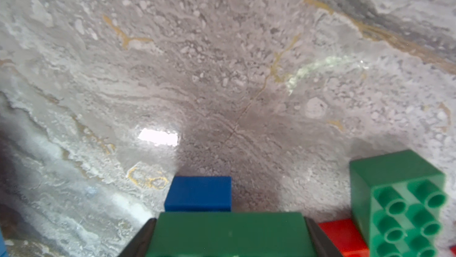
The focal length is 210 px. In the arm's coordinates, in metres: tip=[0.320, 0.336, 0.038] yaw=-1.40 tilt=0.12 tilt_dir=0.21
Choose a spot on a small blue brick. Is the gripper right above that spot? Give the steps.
Small blue brick: at (197, 194)
Going straight down, the gripper lands at: (229, 231)
Gap right in the picture: about -0.016 m
Gap up in the picture: about 0.010 m
Picture right, in the arm's axes = (cos(yaw), sin(yaw)) = (cos(-1.40), sin(-1.40)) = (0.170, -0.985)
Picture up, in the arm's axes = (-sin(yaw), cos(yaw)) = (0.985, 0.170)
Move = gap right * picture right + gap up * picture up = -0.016 * (0.170, -0.985) + 0.010 * (0.985, 0.170) = (0.007, 0.017) m
New position = tip + move = (0.320, 0.336) + (0.007, 0.017) = (0.327, 0.353) m
Length of the move = sqrt(0.007^2 + 0.017^2) = 0.018 m
Lined up (within 0.02 m)? 0.018 < 0.02, so yes
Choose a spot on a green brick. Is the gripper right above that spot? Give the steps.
Green brick: at (230, 248)
Going straight down, the gripper lands at: (229, 231)
Gap right in the picture: about 0.001 m
Gap up in the picture: about 0.009 m (as if seen from straight overhead; perspective puts the point's pixel below the landing spot)
Picture right, in the arm's axes = (cos(yaw), sin(yaw)) = (cos(-1.40), sin(-1.40)) = (0.170, -0.985)
Picture up, in the arm's axes = (-sin(yaw), cos(yaw)) = (0.985, 0.170)
Move = gap right * picture right + gap up * picture up = 0.001 * (0.170, -0.985) + 0.009 * (0.985, 0.170) = (0.009, 0.001) m
New position = tip + move = (0.320, 0.336) + (0.009, 0.001) = (0.329, 0.337) m
Length of the move = sqrt(0.009^2 + 0.001^2) = 0.009 m
Lined up (within 0.02 m)? 0.009 < 0.02, so yes
